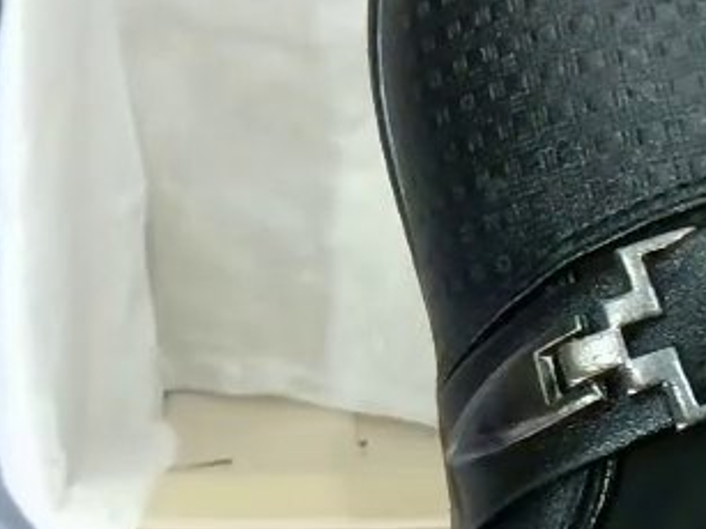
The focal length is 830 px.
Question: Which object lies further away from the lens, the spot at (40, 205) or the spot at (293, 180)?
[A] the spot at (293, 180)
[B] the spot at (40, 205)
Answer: [A] the spot at (293, 180)

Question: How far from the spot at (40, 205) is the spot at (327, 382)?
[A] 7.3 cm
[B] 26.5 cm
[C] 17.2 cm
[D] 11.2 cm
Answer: [C] 17.2 cm

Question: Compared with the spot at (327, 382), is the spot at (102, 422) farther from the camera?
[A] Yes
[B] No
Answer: [B] No

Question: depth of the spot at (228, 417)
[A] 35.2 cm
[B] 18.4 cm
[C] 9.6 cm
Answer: [A] 35.2 cm

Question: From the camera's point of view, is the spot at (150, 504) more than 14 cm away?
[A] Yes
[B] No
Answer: [A] Yes

